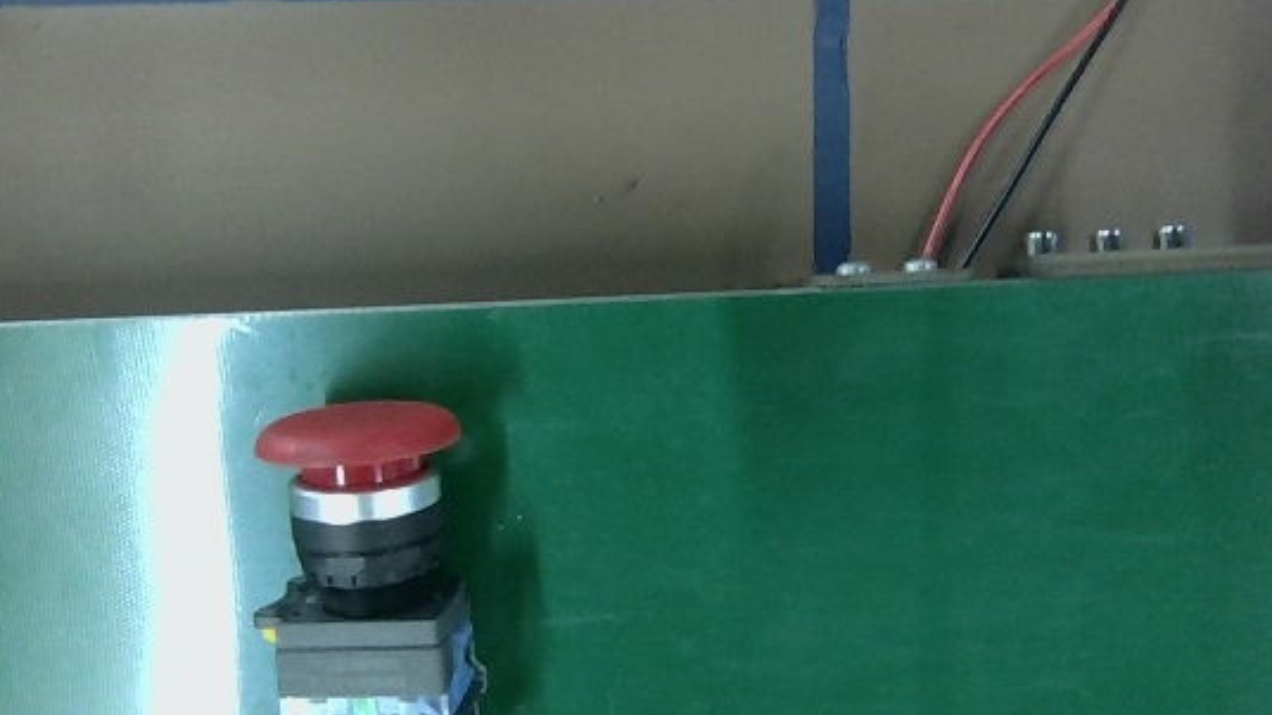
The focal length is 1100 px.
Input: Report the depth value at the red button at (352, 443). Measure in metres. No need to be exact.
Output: 0.22
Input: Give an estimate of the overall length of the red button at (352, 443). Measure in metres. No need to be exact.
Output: 0.04
